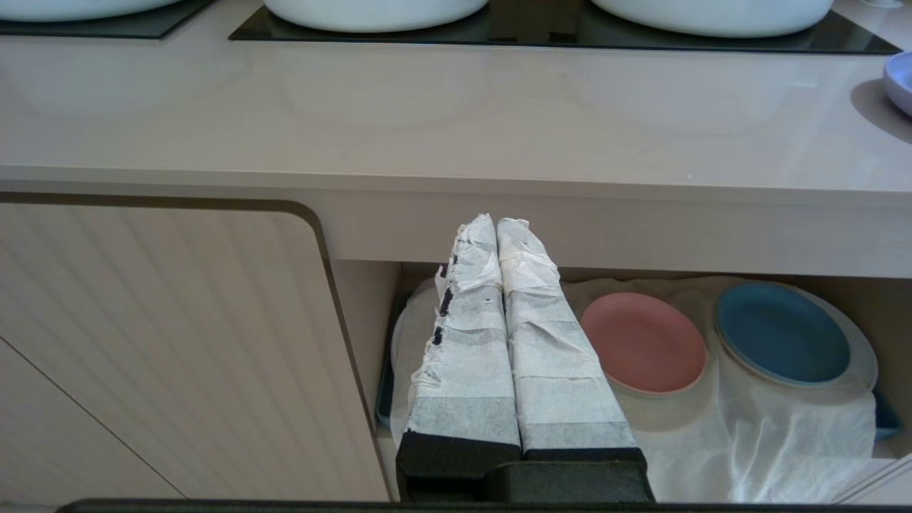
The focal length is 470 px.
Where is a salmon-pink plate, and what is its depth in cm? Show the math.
Pixel: (643, 342)
Opposite edges: (621, 292), (673, 391)
Apparent span = √((673 - 621)² + (391 - 292)²) = 112 px
Actual span ≈ 18.2 cm
Depth = focal length · actual span / apparent span = 470 · 18.2 / 112 = 76.4 cm
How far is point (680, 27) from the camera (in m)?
0.555
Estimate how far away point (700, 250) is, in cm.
41.1
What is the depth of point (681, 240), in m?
0.402
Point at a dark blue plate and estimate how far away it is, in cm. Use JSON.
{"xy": [781, 333], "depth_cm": 74.4}
